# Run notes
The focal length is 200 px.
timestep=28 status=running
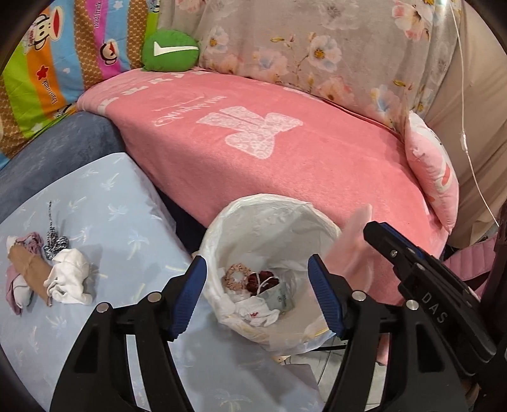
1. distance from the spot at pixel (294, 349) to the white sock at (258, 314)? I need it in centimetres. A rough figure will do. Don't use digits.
eighteen centimetres
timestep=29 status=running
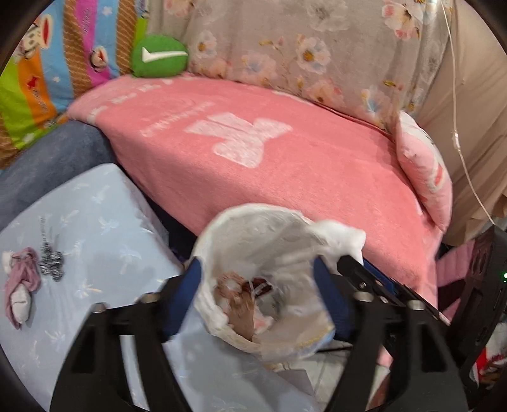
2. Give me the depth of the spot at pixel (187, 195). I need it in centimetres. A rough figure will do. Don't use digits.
forty-four centimetres
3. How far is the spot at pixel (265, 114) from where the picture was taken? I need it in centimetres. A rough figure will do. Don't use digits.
fifty-eight centimetres
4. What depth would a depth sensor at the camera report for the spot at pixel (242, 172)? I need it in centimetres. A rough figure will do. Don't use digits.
thirty-seven centimetres
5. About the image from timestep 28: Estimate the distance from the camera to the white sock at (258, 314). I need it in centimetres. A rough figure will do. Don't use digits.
thirty-eight centimetres
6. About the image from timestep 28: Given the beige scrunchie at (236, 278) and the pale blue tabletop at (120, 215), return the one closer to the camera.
the pale blue tabletop
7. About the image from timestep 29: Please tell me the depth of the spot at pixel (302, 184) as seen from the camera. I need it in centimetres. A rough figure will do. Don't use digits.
thirty-eight centimetres
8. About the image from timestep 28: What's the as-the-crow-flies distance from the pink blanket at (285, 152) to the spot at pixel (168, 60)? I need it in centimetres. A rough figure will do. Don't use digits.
ninety-six centimetres
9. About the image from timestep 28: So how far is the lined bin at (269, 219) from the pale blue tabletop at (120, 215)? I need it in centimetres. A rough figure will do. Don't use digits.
twenty-eight centimetres
